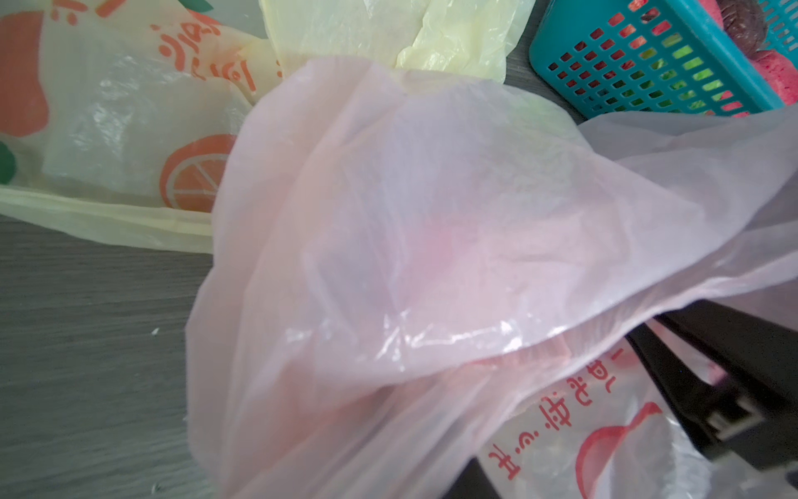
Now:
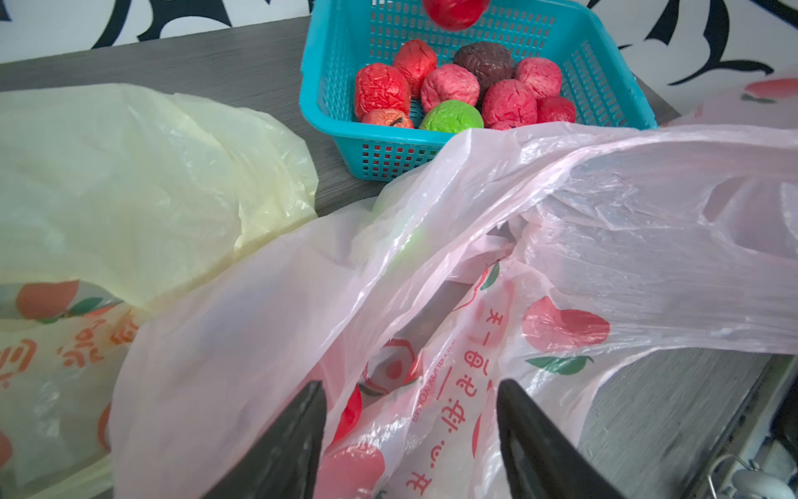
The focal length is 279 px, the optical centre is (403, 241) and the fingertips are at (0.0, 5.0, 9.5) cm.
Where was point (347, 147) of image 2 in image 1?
[576, 12]
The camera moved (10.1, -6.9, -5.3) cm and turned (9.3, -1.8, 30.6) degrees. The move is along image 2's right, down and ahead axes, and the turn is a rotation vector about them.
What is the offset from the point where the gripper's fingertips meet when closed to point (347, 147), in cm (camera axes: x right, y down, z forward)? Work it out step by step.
Match in image 1: (576, 12)
Lens distortion: small
With the camera's turn undone = (576, 12) rotated by (-9.3, 1.8, -30.6) degrees = (450, 27)
Disparity in y = 27 − 147 = -120 px
Pixels from centre = 27 − 241 = -214 px
Depth = (focal length × move down − pixels from centre × move ahead) / disparity = (279 × (-6.9) − (-214) × (-5.3)) / (-120) = (-1925.1 − 1134.2) / (-120) = -3059.3 / (-120) = 25.5 cm
Right of the camera ≈ -5.1 cm
Down from the camera ≈ -8.0 cm
Offset = (right, down, depth) − fingertips = (-5.1, -8.0, 25.5) − (0.0, 5.0, 9.5) = (-5.1, -13.0, 16.0) cm
Between the fingers? no
